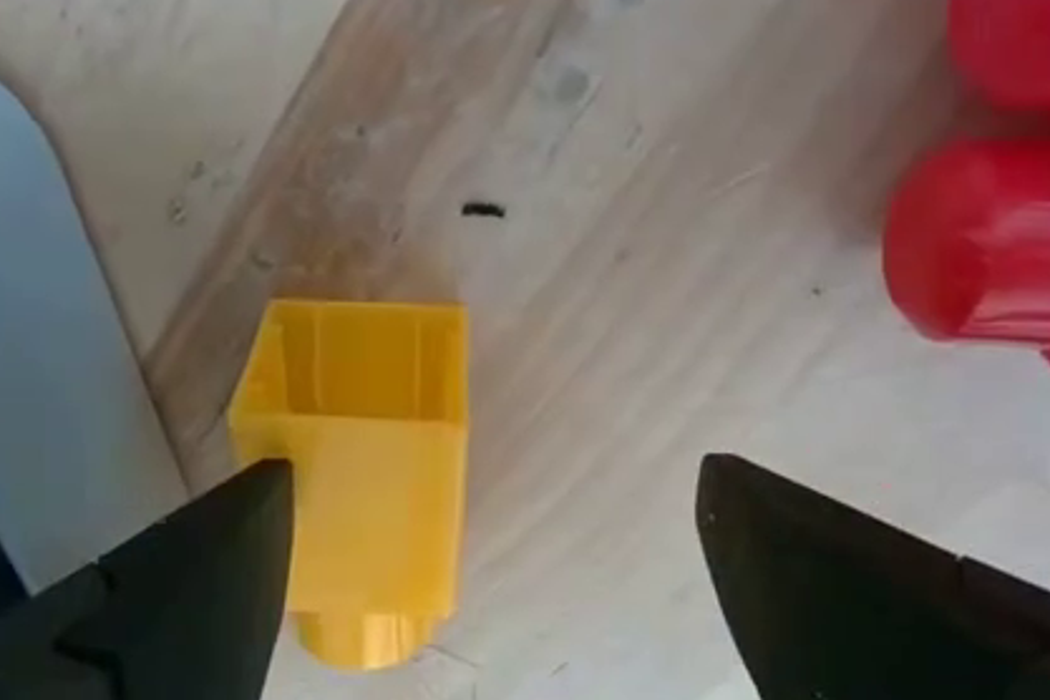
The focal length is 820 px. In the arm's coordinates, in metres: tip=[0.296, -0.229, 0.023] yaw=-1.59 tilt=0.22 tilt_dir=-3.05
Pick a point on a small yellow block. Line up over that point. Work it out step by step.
Small yellow block: pixel (376, 444)
Going straight down, the gripper lands at: (473, 375)
Offset right in the picture ~ -0.015 m
Offset up in the picture ~ 0.009 m (measured parallel to the ground, though from here the point appears below the landing spot)
Picture right, in the arm's axes = (cos(yaw), sin(yaw)) = (cos(-1.59), sin(-1.59)) = (-0.019, -1.000)
Picture up, in the arm's axes = (-sin(yaw), cos(yaw)) = (1.000, -0.019)
Move = offset right * picture right + offset up * picture up = -0.015 * (-0.019, -1.000) + 0.009 * (1.000, -0.019) = (0.009, 0.015) m
Target = tip + move = (0.296, -0.229) + (0.009, 0.015) = (0.305, -0.214) m
Length of the move = sqrt(0.009**2 + 0.015**2) = 0.017 m
Lined up before the move (within 0.02 m)? 0.017 < 0.02, so yes
